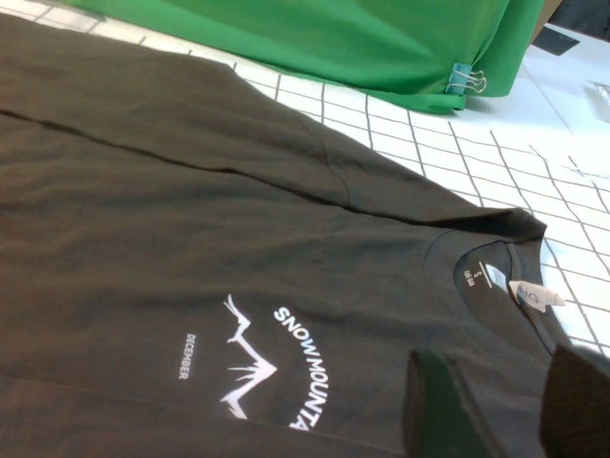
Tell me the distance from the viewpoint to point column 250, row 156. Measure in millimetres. 480 mm.
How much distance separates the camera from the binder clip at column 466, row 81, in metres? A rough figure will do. 0.67 m.
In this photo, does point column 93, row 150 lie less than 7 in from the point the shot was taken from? No.
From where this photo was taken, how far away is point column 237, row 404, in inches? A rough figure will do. 11 in.
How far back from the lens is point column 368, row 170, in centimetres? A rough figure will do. 51 cm.
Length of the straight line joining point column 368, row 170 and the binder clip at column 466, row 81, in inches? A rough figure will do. 10 in.
